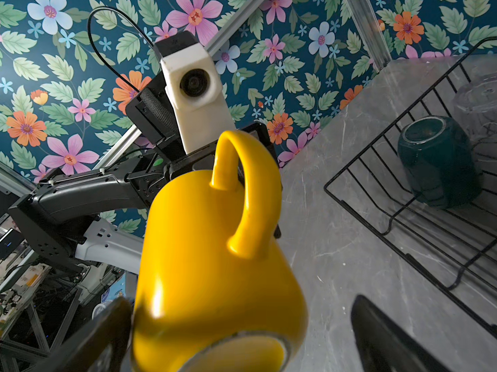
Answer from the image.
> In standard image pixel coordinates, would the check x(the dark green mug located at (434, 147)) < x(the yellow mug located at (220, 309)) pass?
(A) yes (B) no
(B)
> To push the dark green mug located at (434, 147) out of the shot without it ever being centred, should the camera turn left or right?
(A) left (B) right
(A)
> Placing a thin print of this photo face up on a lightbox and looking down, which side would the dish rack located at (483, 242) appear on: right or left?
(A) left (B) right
(B)
